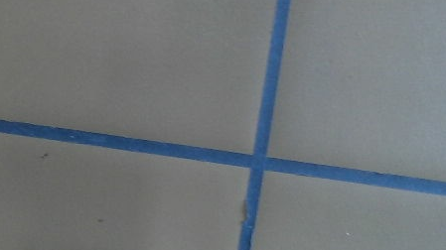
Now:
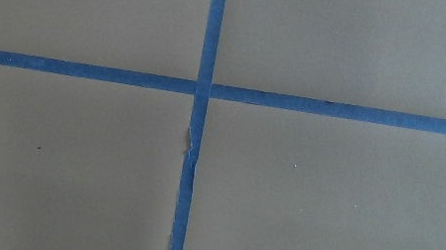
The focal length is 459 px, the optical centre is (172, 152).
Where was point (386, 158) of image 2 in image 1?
[433, 225]
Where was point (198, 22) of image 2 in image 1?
[252, 99]
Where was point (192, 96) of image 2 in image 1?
[247, 169]
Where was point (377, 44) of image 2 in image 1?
[422, 118]
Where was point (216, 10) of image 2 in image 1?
[269, 87]
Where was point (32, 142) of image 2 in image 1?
[94, 215]
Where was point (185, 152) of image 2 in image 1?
[241, 222]
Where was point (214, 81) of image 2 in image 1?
[268, 155]
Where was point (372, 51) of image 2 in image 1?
[417, 125]
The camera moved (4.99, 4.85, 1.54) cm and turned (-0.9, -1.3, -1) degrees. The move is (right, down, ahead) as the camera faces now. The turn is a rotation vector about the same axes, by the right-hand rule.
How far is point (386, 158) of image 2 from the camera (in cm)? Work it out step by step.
Same point in image 1: (433, 225)
Lens distortion: small
With the camera's turn undone = (433, 225) rotated by (0.9, 1.3, 1) degrees = (445, 223)
Shift in y = 223 − 158 = 65 px
Pixels from centre = 223 − 152 = 71 px
Depth = (focal length × move down − pixels from centre × move ahead) ÷ shift = (459 × 4.85 − 71 × 1.54) ÷ 65 = (2226.15 − 109.34) ÷ 65 = 2116.81 ÷ 65 = 32.6 cm
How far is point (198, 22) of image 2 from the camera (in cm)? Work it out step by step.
Same point in image 1: (252, 99)
Lens distortion: small
With the camera's turn undone = (252, 99) rotated by (0.9, 1.3, 1) degrees = (264, 93)
Shift in y = 93 − 22 = 71 px
Pixels from centre = 93 − 152 = -59 px
Depth = (focal length × move down − pixels from centre × move ahead) ÷ shift = (459 × 4.85 − (-59) × 1.54) ÷ 71 = (2226.15 − (-90.86)) ÷ 71 = 2317.01 ÷ 71 = 32.6 cm
